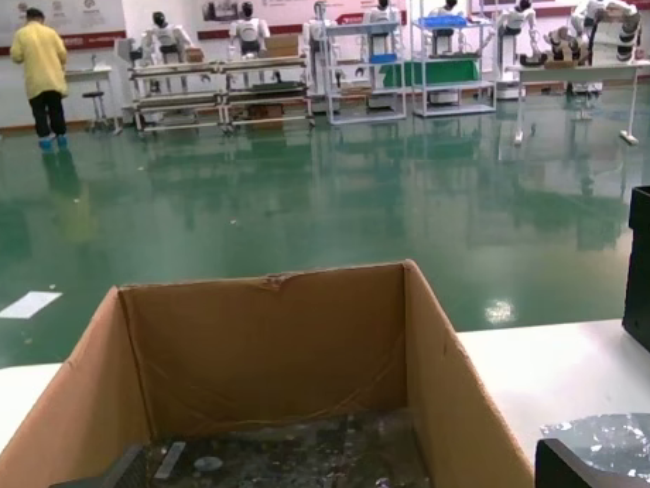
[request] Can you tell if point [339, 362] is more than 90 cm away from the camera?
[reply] no
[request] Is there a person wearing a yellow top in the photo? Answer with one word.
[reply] Yes
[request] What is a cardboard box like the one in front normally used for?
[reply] It is normally used for storing or carrying things.
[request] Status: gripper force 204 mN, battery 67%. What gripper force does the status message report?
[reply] The reported gripper force is 204 mN.
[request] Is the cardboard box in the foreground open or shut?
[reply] The cardboard box is open at the top.
